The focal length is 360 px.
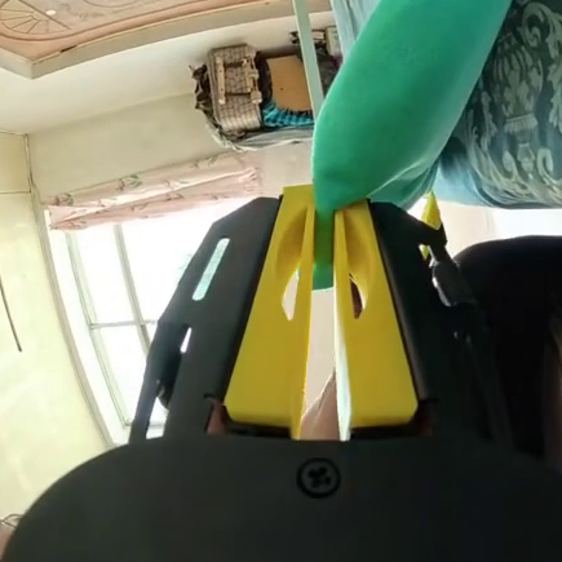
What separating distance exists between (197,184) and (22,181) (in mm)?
2136

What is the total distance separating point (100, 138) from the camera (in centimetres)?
338.1

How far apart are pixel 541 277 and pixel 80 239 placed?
14.945 feet

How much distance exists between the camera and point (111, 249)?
399.8cm

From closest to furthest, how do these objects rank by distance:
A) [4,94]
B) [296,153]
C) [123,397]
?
[4,94] → [296,153] → [123,397]

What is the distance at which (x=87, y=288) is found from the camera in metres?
4.168

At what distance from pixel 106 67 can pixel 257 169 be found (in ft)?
5.462

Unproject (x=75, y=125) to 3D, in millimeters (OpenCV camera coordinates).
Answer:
(-2293, -1557, 3350)

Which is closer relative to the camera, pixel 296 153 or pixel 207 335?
pixel 207 335

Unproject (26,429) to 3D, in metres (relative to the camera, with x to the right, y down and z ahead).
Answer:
(-2.622, 1.662, 3.169)

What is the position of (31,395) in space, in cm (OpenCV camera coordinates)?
(-266.4, 135.4, 337.6)

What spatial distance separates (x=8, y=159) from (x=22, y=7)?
2411 mm

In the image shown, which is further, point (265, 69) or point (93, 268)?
point (93, 268)

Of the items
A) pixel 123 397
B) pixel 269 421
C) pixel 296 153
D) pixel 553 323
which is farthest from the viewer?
pixel 123 397

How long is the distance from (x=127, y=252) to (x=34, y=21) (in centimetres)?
274.4

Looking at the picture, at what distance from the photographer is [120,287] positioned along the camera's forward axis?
413.6cm

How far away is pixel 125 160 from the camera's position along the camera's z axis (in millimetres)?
3436

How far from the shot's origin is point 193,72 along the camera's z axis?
2.497 metres

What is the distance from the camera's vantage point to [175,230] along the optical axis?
3.864 m

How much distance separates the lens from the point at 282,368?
7.3 centimetres

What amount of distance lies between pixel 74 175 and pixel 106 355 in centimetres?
228.0

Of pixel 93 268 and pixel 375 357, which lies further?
pixel 93 268

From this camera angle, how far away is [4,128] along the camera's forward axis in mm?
2969
